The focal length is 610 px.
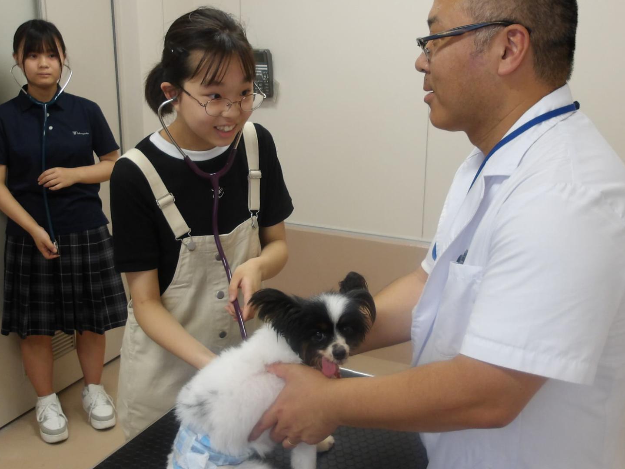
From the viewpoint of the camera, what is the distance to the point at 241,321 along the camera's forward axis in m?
1.31

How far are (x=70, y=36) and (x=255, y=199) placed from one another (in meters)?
1.77

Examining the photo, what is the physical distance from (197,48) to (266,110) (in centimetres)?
198

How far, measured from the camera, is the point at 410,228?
307 cm

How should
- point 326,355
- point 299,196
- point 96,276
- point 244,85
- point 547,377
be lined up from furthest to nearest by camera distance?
point 299,196
point 96,276
point 244,85
point 326,355
point 547,377

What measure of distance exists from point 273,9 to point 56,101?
1.20m

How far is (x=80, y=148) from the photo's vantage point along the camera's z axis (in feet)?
8.37

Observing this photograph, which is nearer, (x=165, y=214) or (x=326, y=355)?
(x=326, y=355)

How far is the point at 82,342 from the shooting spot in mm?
2851

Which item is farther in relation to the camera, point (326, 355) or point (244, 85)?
point (244, 85)

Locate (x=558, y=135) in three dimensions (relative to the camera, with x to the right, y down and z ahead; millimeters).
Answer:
(383, -154, 952)

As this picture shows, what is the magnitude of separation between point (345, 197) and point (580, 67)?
1.25 metres

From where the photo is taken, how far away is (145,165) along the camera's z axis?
1339 mm

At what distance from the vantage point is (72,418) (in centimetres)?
287

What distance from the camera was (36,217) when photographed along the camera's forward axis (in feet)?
8.23

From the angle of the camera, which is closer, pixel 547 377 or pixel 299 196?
pixel 547 377

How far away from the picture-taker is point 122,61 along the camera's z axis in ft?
9.96

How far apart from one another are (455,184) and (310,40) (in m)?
1.97

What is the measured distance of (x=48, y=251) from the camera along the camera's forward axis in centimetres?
247

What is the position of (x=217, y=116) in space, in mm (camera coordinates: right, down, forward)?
(-204, -255, 1318)

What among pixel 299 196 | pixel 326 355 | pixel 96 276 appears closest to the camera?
pixel 326 355

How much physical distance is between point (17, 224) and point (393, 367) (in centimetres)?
192

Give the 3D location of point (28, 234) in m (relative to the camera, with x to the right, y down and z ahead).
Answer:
(-1.15, 0.00, 2.49)
